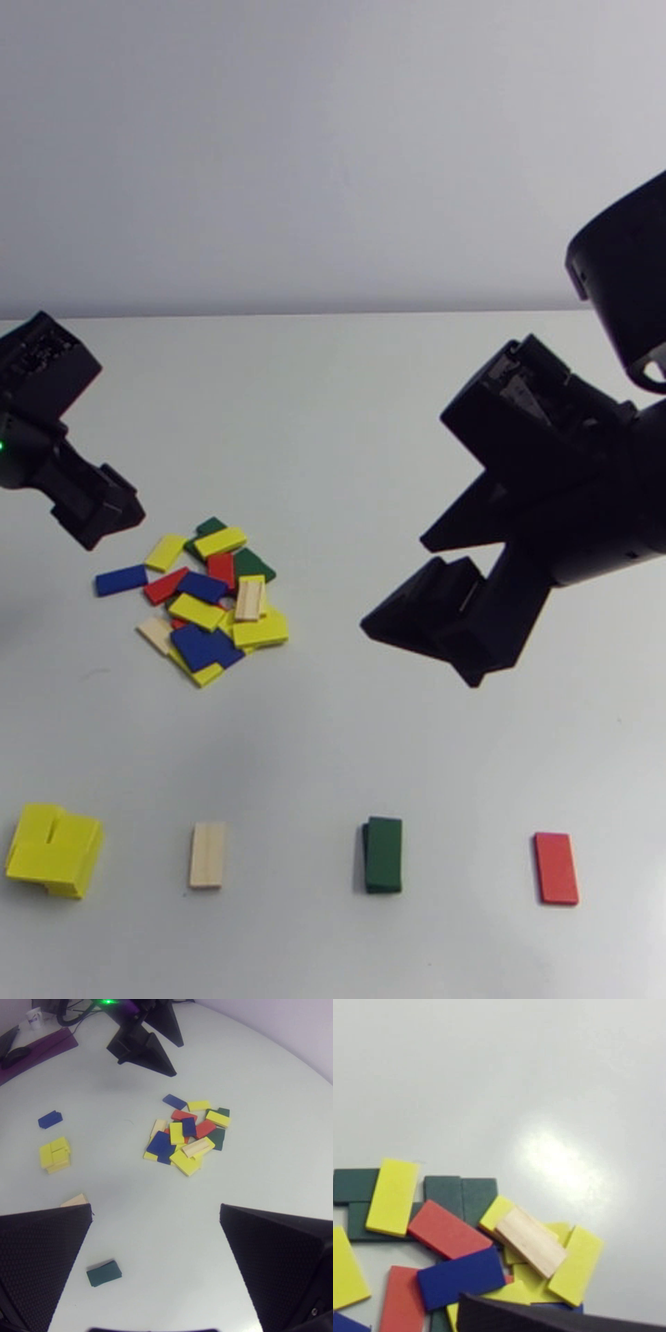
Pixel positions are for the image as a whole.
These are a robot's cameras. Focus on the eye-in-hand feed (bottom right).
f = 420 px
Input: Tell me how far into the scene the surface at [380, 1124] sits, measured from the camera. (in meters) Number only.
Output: 0.250
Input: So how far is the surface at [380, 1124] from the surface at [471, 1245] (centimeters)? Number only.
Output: 9.4
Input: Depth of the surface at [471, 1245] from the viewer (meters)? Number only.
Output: 0.217
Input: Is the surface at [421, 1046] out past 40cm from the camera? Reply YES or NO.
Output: NO
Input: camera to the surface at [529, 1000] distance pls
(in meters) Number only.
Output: 0.340
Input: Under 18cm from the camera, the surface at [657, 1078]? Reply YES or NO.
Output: NO
